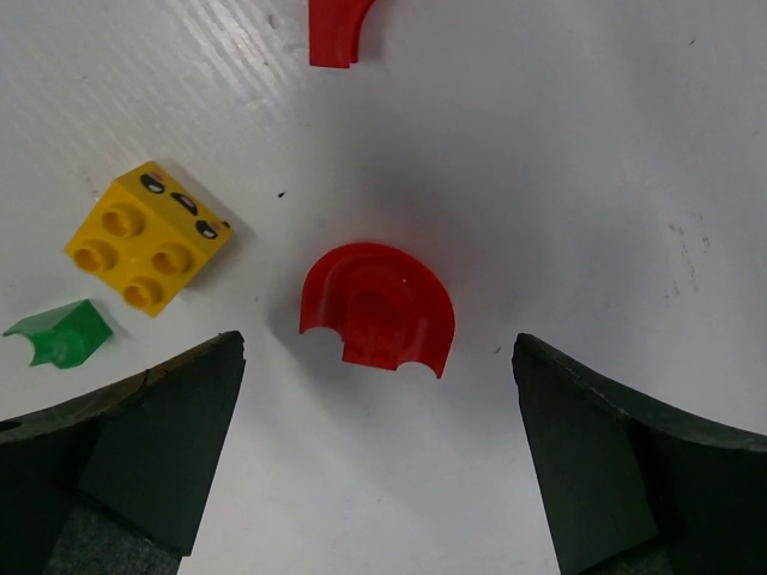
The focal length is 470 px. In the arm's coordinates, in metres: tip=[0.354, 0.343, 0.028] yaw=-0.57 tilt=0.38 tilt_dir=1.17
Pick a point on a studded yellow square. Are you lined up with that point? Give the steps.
Studded yellow square: at (148, 237)
Going straight down, the gripper lands at: (376, 343)
Gap right in the picture ≈ -0.062 m
Gap up in the picture ≈ 0.036 m
Picture right, in the arm's axes = (cos(yaw), sin(yaw)) = (cos(-0.57), sin(-0.57)) = (0.842, -0.540)
Picture up, in the arm's axes = (-sin(yaw), cos(yaw)) = (0.540, 0.842)
Move = gap right * picture right + gap up * picture up = -0.062 * (0.842, -0.540) + 0.036 * (0.540, 0.842) = (-0.033, 0.064) m
Goal = tip + move = (0.354, 0.343) + (-0.033, 0.064) = (0.321, 0.407) m
Length of the move = sqrt((-0.033)^2 + 0.064^2) = 0.072 m
Lined up (within 0.02 m)? 0.072 >= 0.02, so no
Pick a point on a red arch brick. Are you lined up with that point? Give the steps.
Red arch brick: at (378, 306)
Going straight down, the gripper lands at: (376, 343)
Gap right in the picture ≈ 0.001 m
Gap up in the picture ≈ 0.015 m
Picture right, in the arm's axes = (cos(yaw), sin(yaw)) = (cos(-0.57), sin(-0.57)) = (0.842, -0.540)
Picture up, in the arm's axes = (-sin(yaw), cos(yaw)) = (0.540, 0.842)
Move = gap right * picture right + gap up * picture up = 0.001 * (0.842, -0.540) + 0.015 * (0.540, 0.842) = (0.009, 0.012) m
Goal = tip + move = (0.354, 0.343) + (0.009, 0.012) = (0.363, 0.355) m
Length of the move = sqrt(0.009^2 + 0.012^2) = 0.015 m
Lined up (within 0.02 m)? 0.015 < 0.02, so yes
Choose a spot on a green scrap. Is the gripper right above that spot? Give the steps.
Green scrap: at (60, 336)
Going straight down, the gripper lands at: (376, 343)
Gap right in the picture ≈ -0.107 m
Gap up in the picture ≈ -0.003 m
Picture right, in the arm's axes = (cos(yaw), sin(yaw)) = (cos(-0.57), sin(-0.57)) = (0.842, -0.540)
Picture up, in the arm's axes = (-sin(yaw), cos(yaw)) = (0.540, 0.842)
Move = gap right * picture right + gap up * picture up = -0.107 * (0.842, -0.540) + (-0.003) * (0.540, 0.842) = (-0.092, 0.055) m
Goal = tip + move = (0.354, 0.343) + (-0.092, 0.055) = (0.262, 0.398) m
Length of the move = sqrt((-0.092)^2 + 0.055^2) = 0.107 m
Lined up (within 0.02 m)? 0.107 >= 0.02, so no
